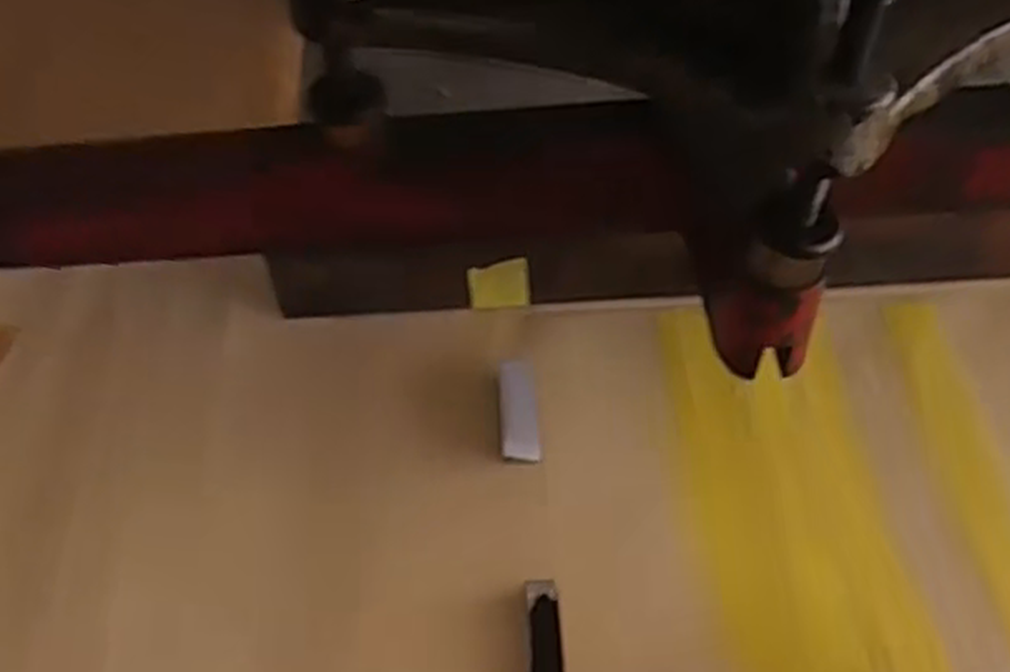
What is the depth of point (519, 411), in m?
0.33
